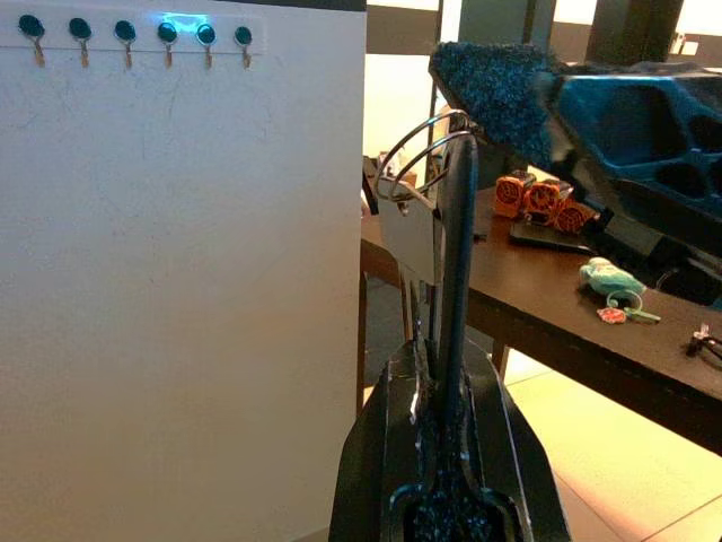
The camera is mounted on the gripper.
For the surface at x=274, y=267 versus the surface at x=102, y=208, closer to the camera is the surface at x=102, y=208.
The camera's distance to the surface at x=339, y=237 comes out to 71.6 cm.
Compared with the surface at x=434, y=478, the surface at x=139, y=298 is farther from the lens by 53.7 cm.
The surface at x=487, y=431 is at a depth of 7.4 cm.
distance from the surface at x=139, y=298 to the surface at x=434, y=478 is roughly 62.5 cm
